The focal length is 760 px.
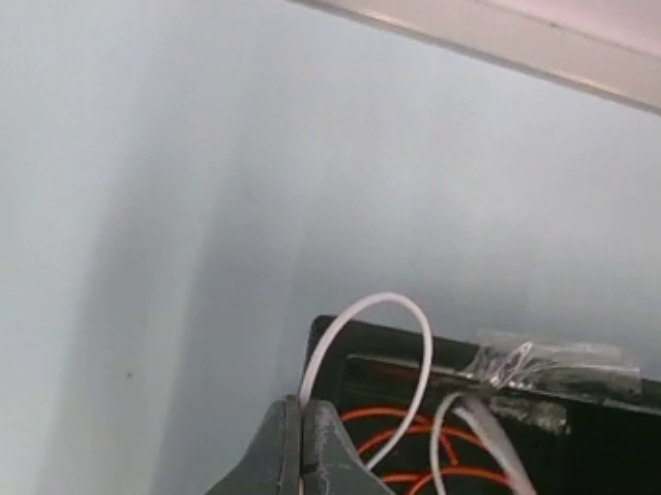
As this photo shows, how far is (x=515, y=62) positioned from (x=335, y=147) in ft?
0.291

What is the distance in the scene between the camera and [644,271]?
0.985ft

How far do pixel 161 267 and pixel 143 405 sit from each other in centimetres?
4.9

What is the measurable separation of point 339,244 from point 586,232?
0.099 m

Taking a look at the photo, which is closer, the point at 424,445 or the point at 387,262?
the point at 424,445

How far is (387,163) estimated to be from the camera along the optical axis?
11.53 inches

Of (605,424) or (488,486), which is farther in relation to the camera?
(488,486)

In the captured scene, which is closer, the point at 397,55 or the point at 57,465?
the point at 57,465

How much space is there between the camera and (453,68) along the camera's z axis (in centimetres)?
30.8

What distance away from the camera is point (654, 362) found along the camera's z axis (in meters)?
0.291

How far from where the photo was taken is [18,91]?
27.5 centimetres

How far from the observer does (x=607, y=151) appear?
1.022 ft

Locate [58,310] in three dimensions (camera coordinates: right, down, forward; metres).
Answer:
(-0.094, 0.021, 0.257)

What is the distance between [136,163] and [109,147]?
11 mm

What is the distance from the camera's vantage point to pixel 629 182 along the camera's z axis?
309 millimetres

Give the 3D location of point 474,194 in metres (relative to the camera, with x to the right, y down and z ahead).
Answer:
(0.055, -0.020, 0.296)

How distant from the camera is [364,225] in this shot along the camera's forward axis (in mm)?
285
